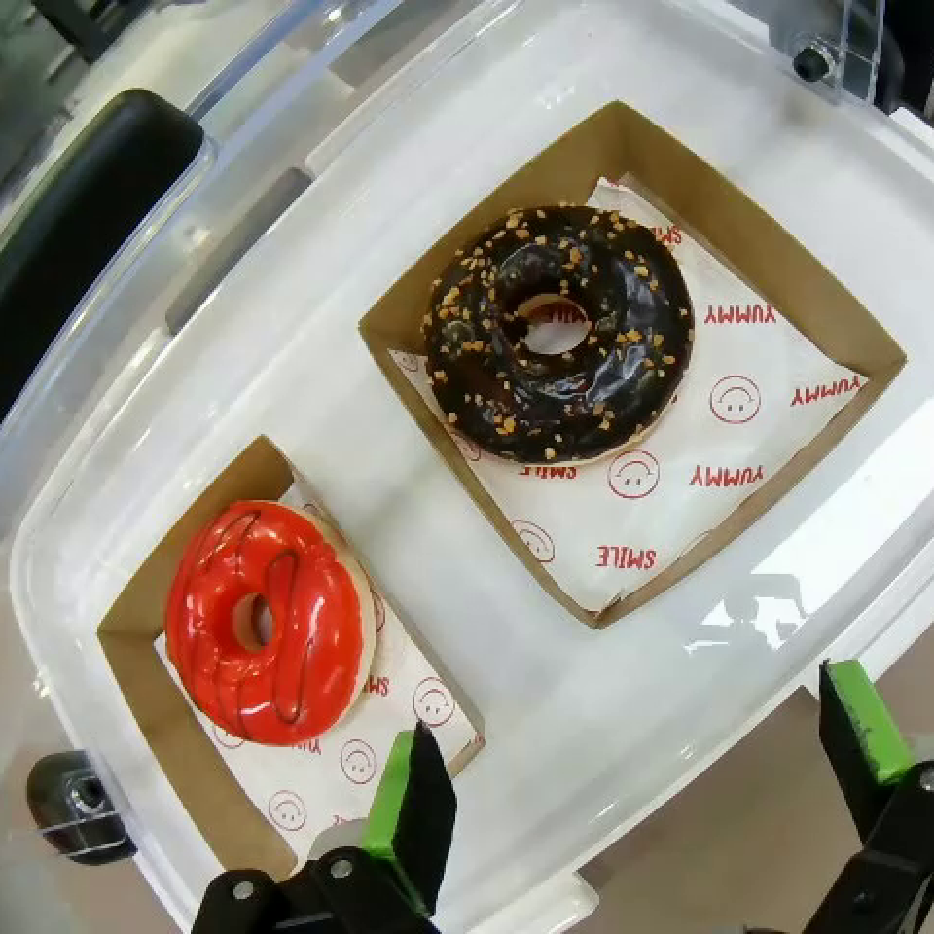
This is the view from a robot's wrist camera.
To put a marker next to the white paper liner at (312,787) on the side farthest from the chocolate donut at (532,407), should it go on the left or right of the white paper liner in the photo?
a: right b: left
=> b
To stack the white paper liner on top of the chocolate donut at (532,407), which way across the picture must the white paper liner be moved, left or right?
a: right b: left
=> a
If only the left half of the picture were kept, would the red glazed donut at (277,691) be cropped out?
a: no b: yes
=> a
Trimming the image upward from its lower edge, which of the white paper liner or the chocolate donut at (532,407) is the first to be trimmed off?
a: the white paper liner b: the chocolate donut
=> a
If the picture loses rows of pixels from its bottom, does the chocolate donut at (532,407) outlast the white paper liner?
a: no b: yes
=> b
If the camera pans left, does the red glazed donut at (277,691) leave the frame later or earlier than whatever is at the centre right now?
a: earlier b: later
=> b
